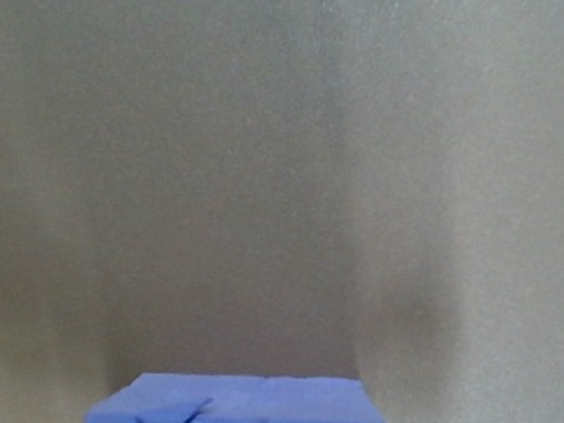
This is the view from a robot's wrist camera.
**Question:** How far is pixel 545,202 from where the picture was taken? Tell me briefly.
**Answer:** In camera coordinates, pixel 545,202 has a depth of 0.17 m.

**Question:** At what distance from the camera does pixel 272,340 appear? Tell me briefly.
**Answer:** Pixel 272,340 is at a depth of 0.18 m.

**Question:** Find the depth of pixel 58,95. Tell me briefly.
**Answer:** Pixel 58,95 lies at roughly 0.18 m from the camera.

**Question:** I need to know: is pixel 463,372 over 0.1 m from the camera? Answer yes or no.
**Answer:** yes

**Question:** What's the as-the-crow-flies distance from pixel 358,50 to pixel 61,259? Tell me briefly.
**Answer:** Pixel 358,50 and pixel 61,259 sit about 0.10 m from each other.

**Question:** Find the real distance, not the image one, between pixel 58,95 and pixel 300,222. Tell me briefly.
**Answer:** The vector from pixel 58,95 to pixel 300,222 has a length of 0.08 m.

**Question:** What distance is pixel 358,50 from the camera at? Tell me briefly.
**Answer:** In camera coordinates, pixel 358,50 has a depth of 0.18 m.

